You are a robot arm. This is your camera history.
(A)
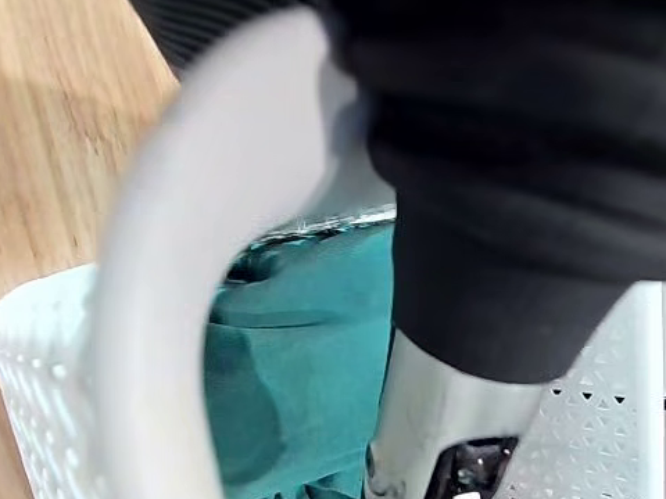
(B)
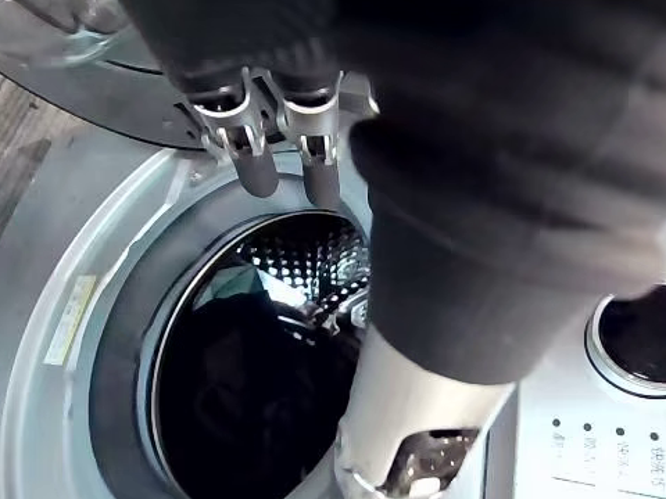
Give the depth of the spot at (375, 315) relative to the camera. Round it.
3 inches
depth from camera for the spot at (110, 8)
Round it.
12 inches
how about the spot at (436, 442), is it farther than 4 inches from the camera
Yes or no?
no
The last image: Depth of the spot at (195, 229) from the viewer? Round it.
18 inches
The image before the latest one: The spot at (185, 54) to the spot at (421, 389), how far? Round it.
3 inches
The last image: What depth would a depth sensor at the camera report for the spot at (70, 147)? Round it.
24 inches
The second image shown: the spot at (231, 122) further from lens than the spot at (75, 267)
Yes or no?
no
